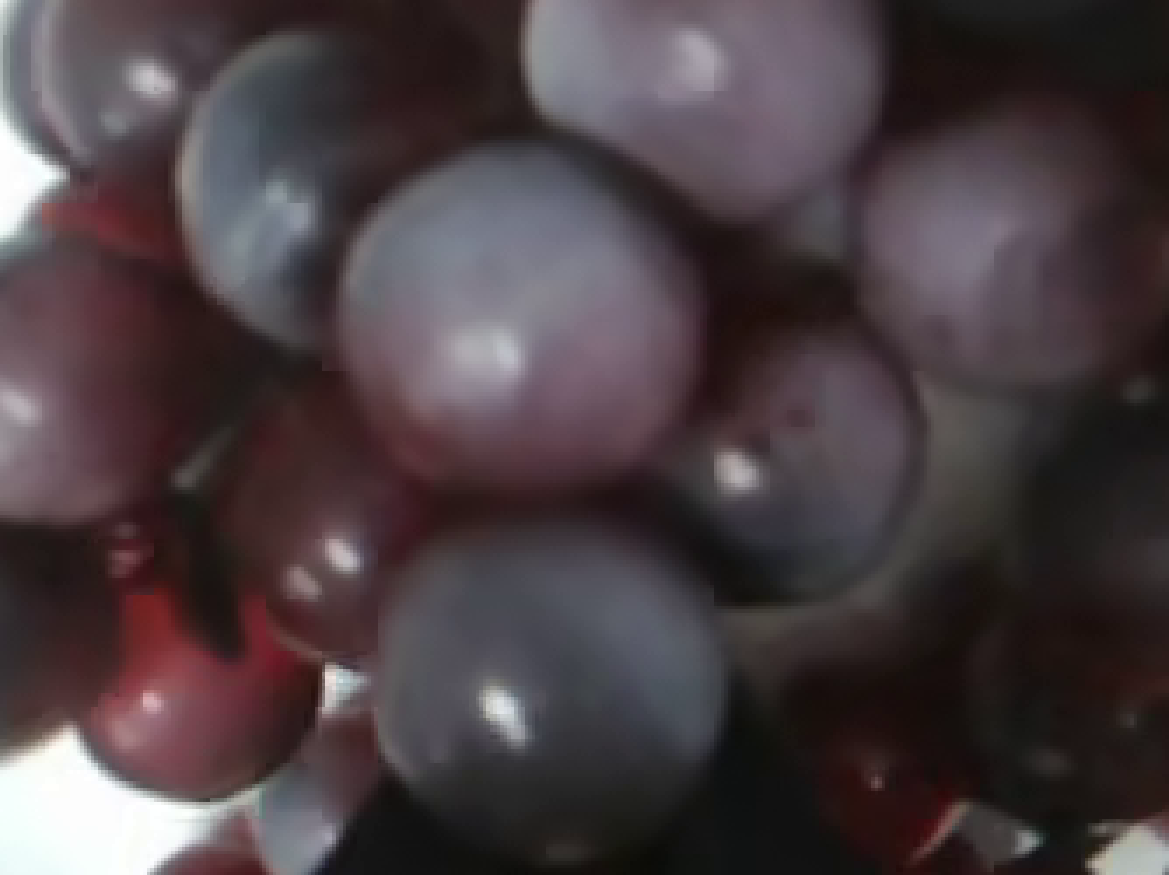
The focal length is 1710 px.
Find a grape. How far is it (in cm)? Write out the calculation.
Pixel: (519, 316)
Endpoints: (341, 318), (701, 318)
Span in the image = 701 - 341 = 360 px
Actual span ~ 2.0 cm
Distance = focal length * actual span / span in the image = 1710 * 2.0 / 360 = 9.5 cm
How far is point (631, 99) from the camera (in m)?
0.093
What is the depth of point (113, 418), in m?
0.105
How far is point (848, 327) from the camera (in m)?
0.103
